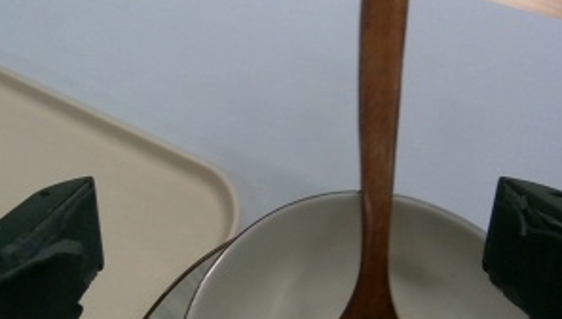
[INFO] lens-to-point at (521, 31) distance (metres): 0.31
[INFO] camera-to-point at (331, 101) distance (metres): 0.27
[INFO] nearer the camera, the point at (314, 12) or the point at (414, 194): point at (414, 194)
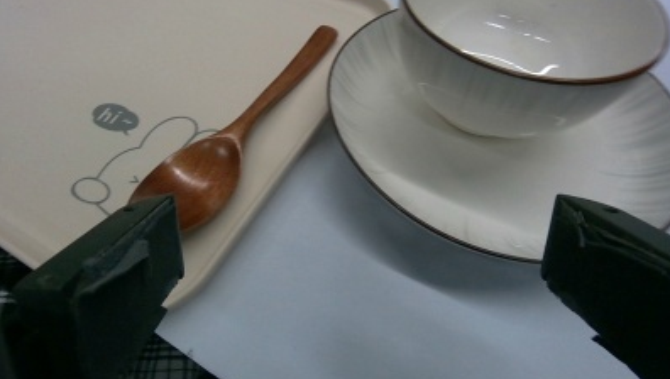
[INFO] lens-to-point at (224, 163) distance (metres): 0.19
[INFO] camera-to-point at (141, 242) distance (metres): 0.07
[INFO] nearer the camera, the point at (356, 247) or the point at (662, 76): point at (356, 247)
